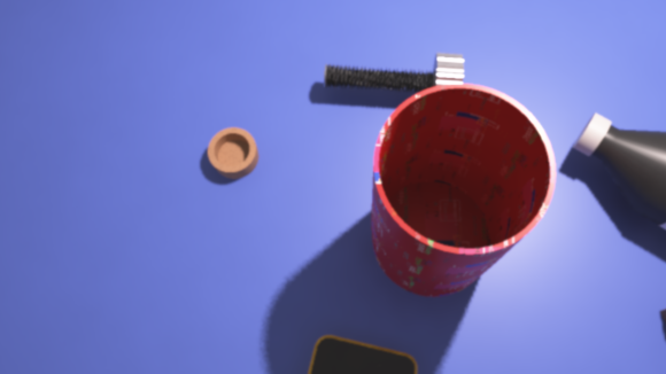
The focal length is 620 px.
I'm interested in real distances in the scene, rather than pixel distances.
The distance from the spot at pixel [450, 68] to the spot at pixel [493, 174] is 3.8 inches.
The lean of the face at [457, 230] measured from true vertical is 90°.
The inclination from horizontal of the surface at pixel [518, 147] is 90°.
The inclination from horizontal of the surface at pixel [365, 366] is 0°.
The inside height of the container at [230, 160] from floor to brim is 0.5 inches.
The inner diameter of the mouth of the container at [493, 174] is 3.5 inches.
